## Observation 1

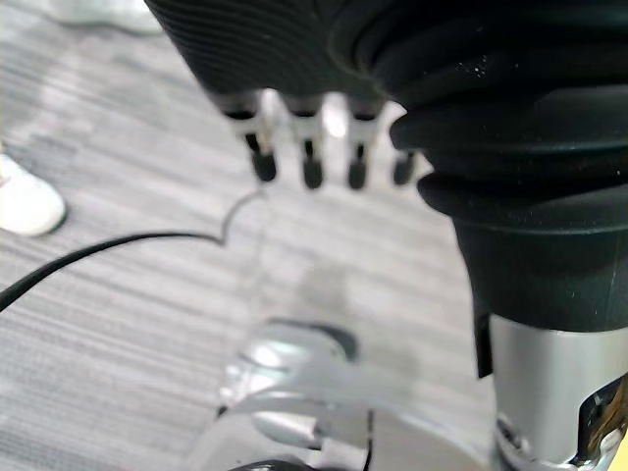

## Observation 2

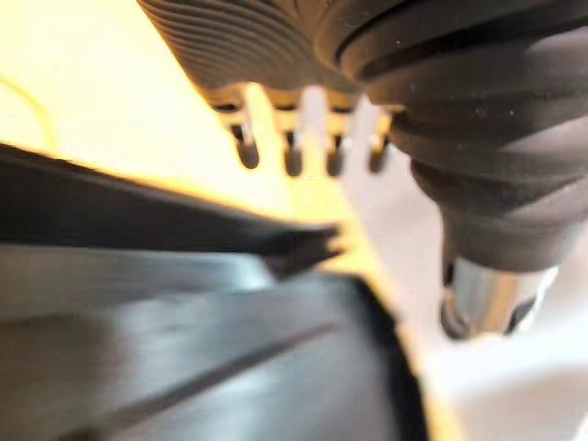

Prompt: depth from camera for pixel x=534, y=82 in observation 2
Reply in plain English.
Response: The distance from the camera to pixel x=534, y=82 in observation 2 comes out to 3.8 cm.

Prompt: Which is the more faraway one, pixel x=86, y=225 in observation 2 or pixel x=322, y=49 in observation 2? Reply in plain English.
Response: Of pixel x=86, y=225 in observation 2 and pixel x=322, y=49 in observation 2, the one with the larger depth is pixel x=86, y=225 in observation 2.

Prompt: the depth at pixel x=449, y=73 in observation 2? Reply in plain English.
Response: Seen from the camera, pixel x=449, y=73 in observation 2 lies at a depth of 4.3 cm.

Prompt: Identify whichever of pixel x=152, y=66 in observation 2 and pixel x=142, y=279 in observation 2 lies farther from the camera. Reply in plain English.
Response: Of pixel x=152, y=66 in observation 2 and pixel x=142, y=279 in observation 2, the more distant from the viewpoint is pixel x=152, y=66 in observation 2.

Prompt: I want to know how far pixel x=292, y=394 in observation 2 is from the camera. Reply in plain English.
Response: The depth of pixel x=292, y=394 in observation 2 is 10.7 cm.

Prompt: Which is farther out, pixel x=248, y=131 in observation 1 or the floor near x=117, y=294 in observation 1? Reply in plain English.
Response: Of pixel x=248, y=131 in observation 1 and the floor near x=117, y=294 in observation 1, the more remote from the camera is the floor near x=117, y=294 in observation 1.

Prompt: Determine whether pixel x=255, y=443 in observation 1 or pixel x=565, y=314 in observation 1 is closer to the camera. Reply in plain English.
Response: Between pixel x=255, y=443 in observation 1 and pixel x=565, y=314 in observation 1, the one that comes first in depth is pixel x=565, y=314 in observation 1.

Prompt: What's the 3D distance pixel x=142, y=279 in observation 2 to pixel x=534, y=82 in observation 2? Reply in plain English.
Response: The distance separating pixel x=142, y=279 in observation 2 and pixel x=534, y=82 in observation 2 is roughly 10.9 cm.

